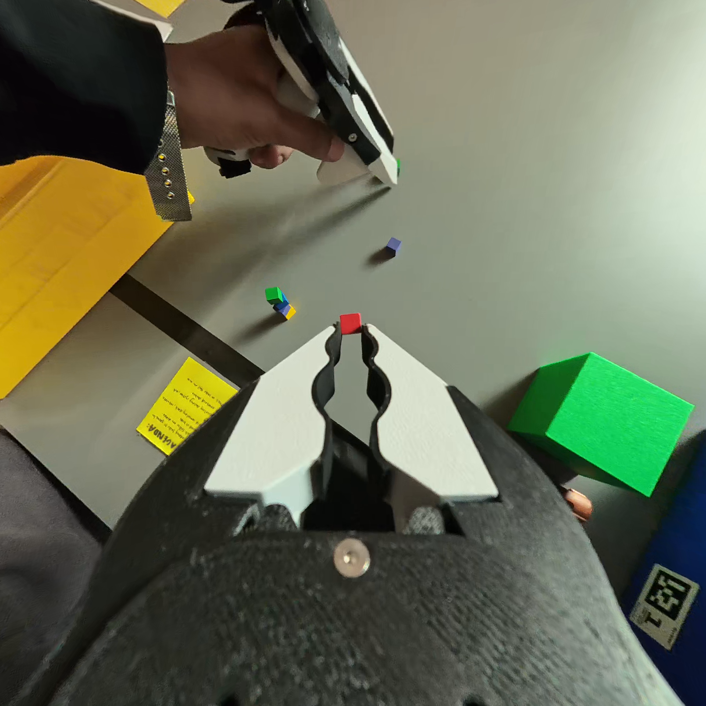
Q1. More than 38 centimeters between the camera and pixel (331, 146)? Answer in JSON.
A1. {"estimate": false}

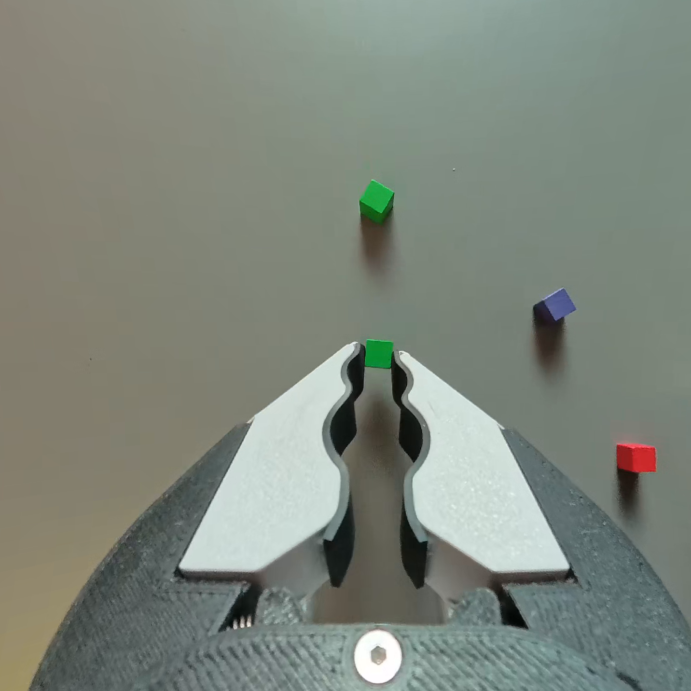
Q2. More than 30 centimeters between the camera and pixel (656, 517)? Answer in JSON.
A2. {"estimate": false}

